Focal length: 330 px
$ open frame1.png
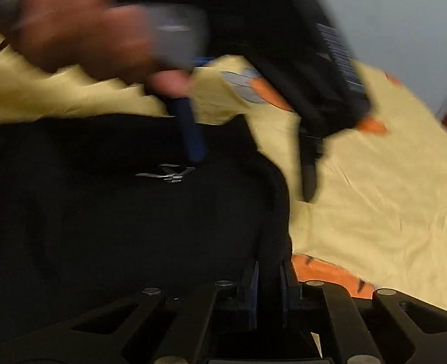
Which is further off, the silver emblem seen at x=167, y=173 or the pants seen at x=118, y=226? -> the silver emblem
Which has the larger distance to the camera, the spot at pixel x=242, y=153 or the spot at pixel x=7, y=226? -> the spot at pixel x=242, y=153
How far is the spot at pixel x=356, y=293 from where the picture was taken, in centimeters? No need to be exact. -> 21 cm
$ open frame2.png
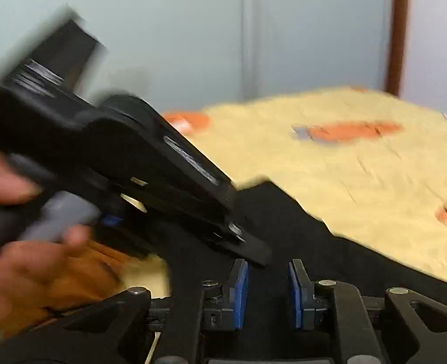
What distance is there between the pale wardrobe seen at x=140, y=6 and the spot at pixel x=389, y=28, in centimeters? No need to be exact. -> 110 cm
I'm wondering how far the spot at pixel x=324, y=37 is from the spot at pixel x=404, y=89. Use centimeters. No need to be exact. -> 56 cm
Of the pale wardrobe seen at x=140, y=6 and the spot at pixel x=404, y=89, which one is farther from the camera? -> the spot at pixel x=404, y=89
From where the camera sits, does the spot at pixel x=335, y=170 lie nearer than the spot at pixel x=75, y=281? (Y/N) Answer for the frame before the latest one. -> N
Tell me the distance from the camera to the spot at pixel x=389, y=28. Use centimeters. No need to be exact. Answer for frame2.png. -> 121 cm
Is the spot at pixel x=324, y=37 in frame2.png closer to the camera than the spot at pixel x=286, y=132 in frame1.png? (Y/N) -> N
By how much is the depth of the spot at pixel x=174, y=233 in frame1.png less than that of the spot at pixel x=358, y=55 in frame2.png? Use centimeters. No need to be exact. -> 100 cm
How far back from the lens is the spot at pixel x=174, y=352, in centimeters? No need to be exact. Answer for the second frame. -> 6 cm
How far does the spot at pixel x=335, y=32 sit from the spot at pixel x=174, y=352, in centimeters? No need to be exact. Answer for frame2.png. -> 122 cm
